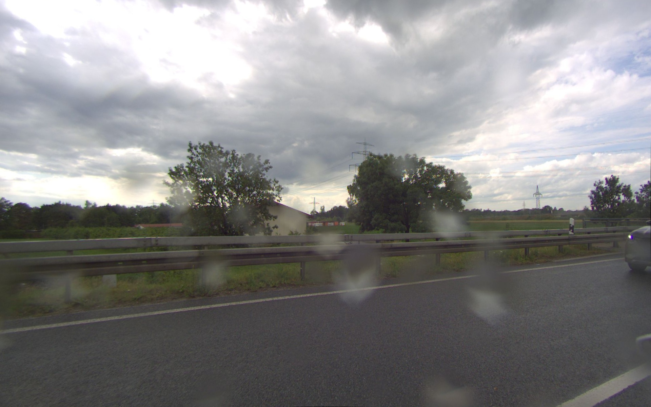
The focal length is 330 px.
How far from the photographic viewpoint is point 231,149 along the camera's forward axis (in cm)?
2674

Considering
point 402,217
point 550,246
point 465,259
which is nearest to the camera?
point 465,259

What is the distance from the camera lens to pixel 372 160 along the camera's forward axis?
3523 centimetres

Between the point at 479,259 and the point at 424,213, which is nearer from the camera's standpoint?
the point at 479,259

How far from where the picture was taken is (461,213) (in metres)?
34.2

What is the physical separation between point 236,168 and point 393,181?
15480 mm

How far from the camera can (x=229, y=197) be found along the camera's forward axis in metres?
28.9

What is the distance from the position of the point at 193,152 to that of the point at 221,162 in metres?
2.67

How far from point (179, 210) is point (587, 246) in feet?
85.5

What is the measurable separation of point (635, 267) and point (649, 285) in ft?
9.15

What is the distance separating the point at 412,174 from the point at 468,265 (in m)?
26.8

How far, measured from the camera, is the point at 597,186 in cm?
5388

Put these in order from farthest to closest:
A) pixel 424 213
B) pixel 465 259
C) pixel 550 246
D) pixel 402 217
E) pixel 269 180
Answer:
pixel 402 217
pixel 424 213
pixel 269 180
pixel 550 246
pixel 465 259

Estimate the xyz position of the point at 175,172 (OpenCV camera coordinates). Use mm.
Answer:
(-11385, -2380, 24984)

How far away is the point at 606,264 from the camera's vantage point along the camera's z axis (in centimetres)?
942

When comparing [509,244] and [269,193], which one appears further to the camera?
[269,193]

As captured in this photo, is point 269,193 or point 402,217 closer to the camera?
point 269,193

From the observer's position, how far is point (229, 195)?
27.5 meters

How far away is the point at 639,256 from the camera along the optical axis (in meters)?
9.01

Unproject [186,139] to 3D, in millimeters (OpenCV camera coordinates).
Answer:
(-11386, -5103, 26908)

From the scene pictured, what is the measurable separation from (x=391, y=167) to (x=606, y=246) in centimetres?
2204

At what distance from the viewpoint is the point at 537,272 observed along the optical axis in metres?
7.88

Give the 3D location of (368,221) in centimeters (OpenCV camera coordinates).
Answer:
(433, 158, 3576)
